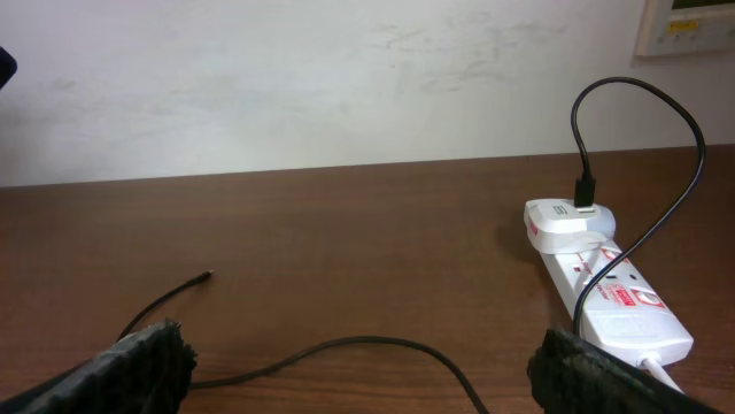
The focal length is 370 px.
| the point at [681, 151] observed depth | 56.2 centimeters |
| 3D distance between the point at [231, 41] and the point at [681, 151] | 70.2 centimeters |
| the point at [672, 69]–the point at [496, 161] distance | 27.0 centimeters |
